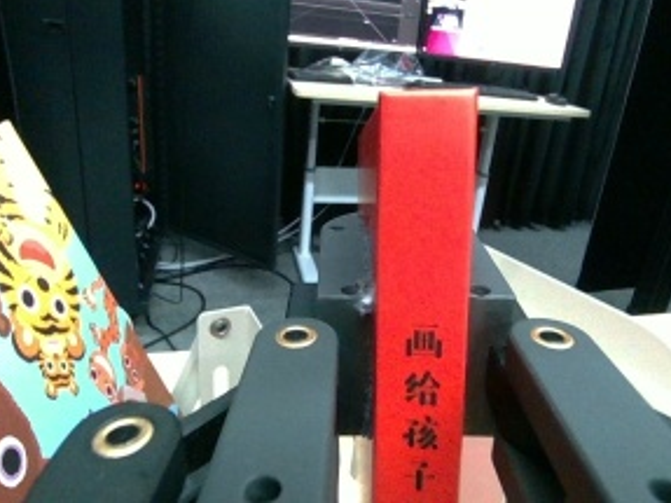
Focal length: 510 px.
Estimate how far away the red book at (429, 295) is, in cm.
7.1
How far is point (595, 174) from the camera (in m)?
2.66
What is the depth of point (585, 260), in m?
1.61
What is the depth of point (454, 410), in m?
0.07
